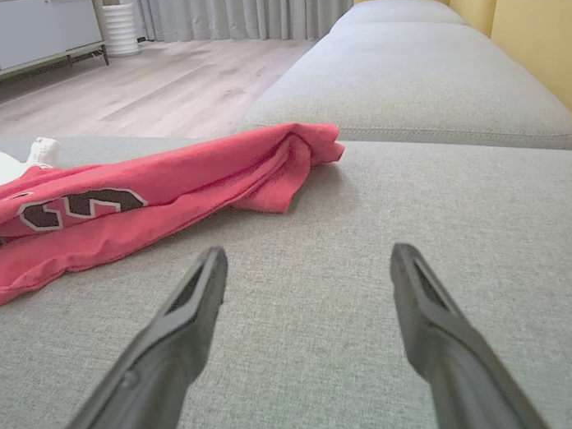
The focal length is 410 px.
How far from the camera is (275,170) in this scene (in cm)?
29.6

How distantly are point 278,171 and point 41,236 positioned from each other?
163mm

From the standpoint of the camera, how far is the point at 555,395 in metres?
0.170

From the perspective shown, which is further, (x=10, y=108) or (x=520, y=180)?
(x=10, y=108)

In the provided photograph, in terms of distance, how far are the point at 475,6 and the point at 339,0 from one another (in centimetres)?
199.2

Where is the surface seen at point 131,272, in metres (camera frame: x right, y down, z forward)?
(-0.096, 0.036, 0.255)

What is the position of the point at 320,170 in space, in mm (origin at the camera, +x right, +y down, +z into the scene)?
(31, -39, 360)

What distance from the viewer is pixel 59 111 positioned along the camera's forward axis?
199.6cm

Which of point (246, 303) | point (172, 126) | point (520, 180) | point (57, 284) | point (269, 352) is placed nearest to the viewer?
point (269, 352)

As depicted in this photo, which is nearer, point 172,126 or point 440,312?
point 440,312

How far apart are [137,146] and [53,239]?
0.231 m

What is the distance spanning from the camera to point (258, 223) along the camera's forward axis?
0.289 meters

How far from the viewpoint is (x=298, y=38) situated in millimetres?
3517

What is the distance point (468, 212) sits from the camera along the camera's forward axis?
289 mm

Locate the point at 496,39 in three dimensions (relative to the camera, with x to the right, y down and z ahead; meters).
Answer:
(0.675, -0.563, 1.272)

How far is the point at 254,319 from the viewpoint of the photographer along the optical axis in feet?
0.711

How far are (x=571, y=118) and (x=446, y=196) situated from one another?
1.393ft

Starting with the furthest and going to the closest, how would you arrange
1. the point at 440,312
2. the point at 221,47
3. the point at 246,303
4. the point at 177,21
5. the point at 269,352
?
the point at 177,21
the point at 221,47
the point at 246,303
the point at 269,352
the point at 440,312

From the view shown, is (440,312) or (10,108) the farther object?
(10,108)

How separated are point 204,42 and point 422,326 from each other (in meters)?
3.840

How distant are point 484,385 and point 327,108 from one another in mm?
609

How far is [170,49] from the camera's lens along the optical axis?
3.322 metres

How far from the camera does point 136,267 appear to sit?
0.849ft
